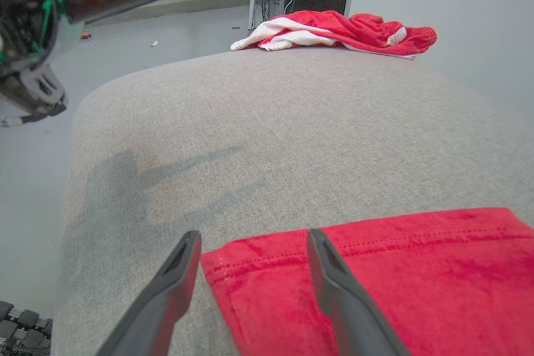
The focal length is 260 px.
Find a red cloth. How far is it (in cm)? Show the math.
Position in the image: (360, 32)
Edge pixels: (254, 29), (436, 37)
Apparent span = sqrt((436 - 254)^2 + (37 - 29)^2) = 182 px
Actual span: about 28.1 cm
Depth = focal length * actual span / apparent span = 260 * 28.1 / 182 = 40.1 cm
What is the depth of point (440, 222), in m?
0.145
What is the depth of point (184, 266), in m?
0.085
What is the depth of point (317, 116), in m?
0.243
